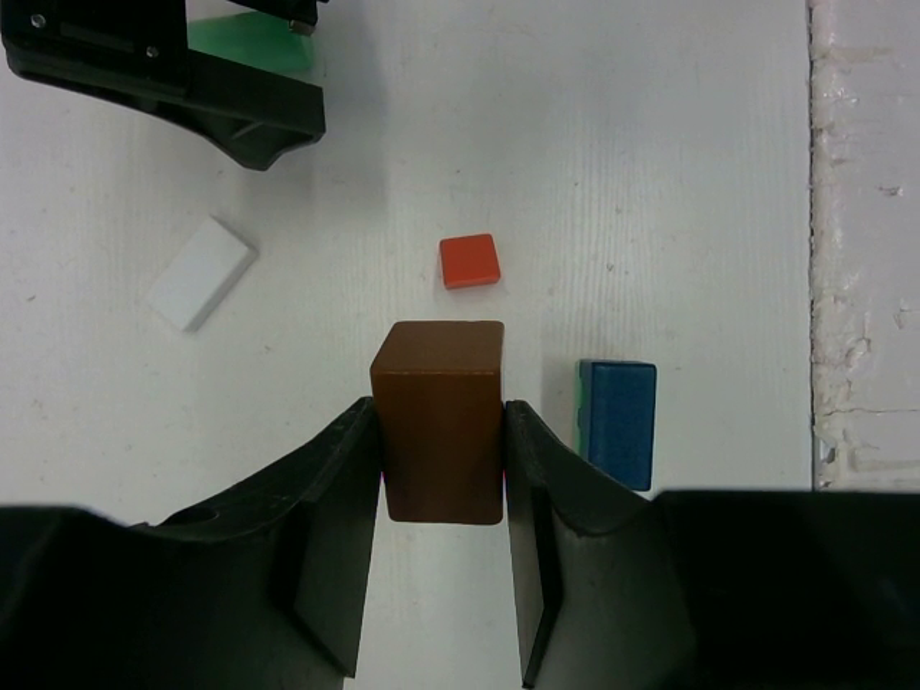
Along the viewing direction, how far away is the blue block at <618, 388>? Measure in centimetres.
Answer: 26 cm
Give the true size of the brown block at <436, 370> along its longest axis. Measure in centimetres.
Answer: 5 cm
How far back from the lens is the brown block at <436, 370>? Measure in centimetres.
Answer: 13 cm
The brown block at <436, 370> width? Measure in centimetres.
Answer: 3 cm
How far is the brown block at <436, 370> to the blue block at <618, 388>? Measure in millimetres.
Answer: 152 mm
